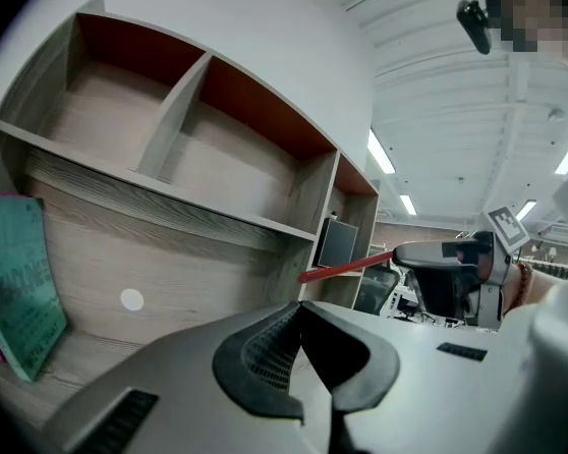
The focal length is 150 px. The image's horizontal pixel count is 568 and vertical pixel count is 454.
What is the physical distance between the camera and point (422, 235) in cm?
383.1

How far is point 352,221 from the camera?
514mm

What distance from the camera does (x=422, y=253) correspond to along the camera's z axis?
14.1cm

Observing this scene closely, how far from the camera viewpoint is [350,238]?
352 millimetres

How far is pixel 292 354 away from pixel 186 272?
28.7 centimetres

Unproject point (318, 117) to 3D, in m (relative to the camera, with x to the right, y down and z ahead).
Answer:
(0.108, -0.369, 0.443)

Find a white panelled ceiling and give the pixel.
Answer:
[453,102]

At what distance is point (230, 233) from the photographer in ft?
1.05

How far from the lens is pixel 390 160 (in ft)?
5.87

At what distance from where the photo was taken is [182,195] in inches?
6.57

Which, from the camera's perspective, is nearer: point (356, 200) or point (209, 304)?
point (209, 304)

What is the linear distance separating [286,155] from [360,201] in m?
0.31

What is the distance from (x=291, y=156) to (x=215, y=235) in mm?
285

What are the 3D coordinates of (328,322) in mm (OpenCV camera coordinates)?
(24, 53, 74)

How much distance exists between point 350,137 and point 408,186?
3.47 m

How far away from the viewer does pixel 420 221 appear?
3.89 metres

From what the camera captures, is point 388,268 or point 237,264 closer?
point 237,264

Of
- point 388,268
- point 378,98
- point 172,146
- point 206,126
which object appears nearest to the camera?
point 172,146
